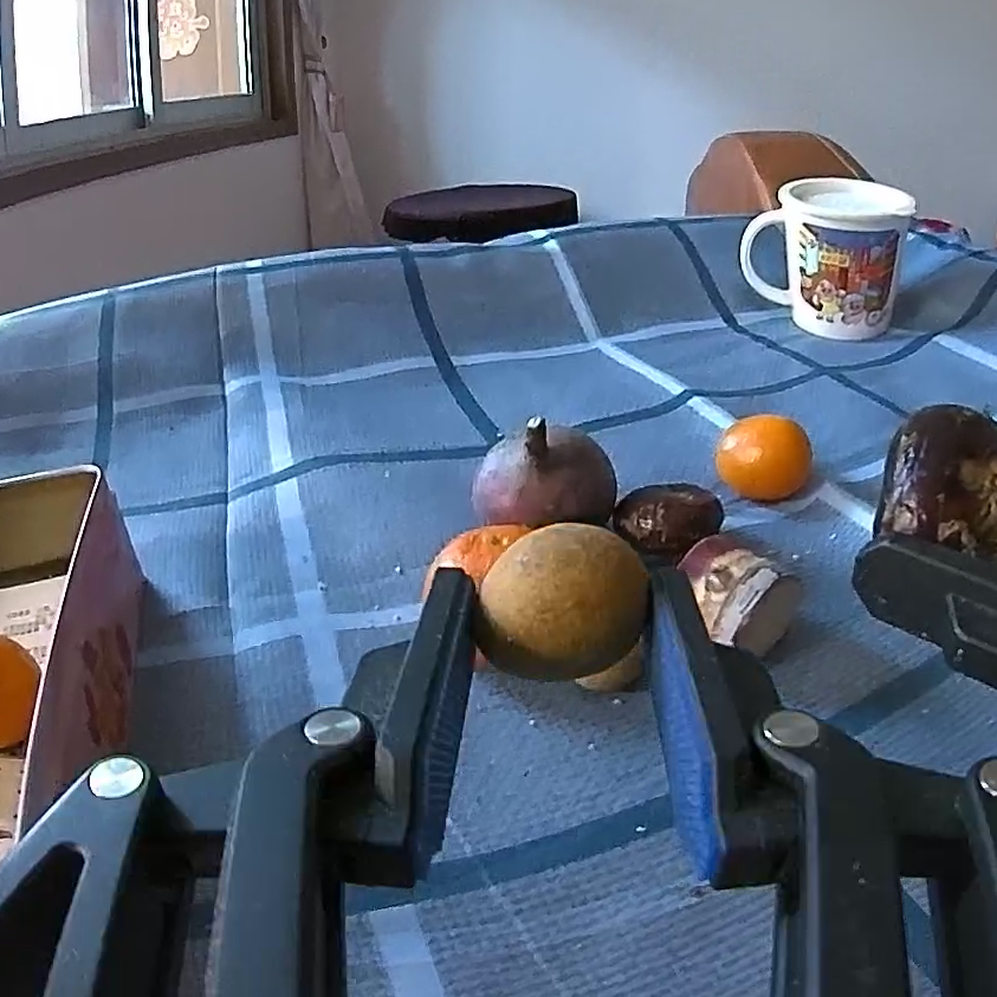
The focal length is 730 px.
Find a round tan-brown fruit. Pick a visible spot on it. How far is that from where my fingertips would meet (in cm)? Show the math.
Where the fingertips would meet: pixel (550, 591), depth ≈ 13.1 cm
Round tan-brown fruit: pixel (564, 613), depth ≈ 10.6 cm
Forward = object depth − fingertip depth = 10.6 − 13.1 = -2.5 cm
Right of the fingertips ≈ 0.2 cm
Down from the fingertips ≈ -0.3 cm
Distance = √(forward² + right² + down²) = √((-2.5)² + 0.2² + (-0.3)²) = 2.5 cm
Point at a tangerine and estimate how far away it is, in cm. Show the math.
Position in the image: (765, 457)
Opposite edges: (714, 459), (813, 459)
Size in the image = 813 − 714 = 99 px
Real size ≈ 4.1 cm
Depth = focal length × real size / size in the image = 730 × 4.1 / 99 = 30.2 cm
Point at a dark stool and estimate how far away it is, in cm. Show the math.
Position in the image: (481, 211)
Opposite edges: (383, 214), (578, 214)
Size in the image = 578 − 383 = 195 px
Real size ≈ 60.3 cm
Depth = focal length × real size / size in the image = 730 × 60.3 / 195 = 225.7 cm
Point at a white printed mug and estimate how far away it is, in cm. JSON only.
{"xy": [842, 273], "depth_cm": 45.3}
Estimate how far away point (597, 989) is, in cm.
11.4
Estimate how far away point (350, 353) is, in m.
0.426
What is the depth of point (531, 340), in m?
0.463
